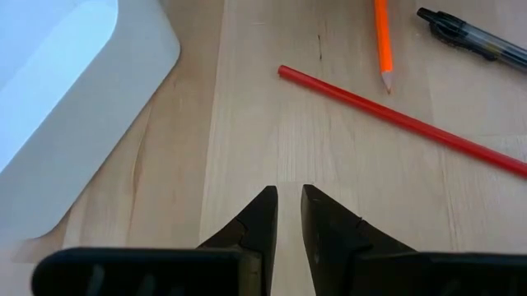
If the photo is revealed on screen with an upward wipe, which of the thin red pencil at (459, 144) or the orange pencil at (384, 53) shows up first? The thin red pencil
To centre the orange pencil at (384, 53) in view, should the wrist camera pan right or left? Right
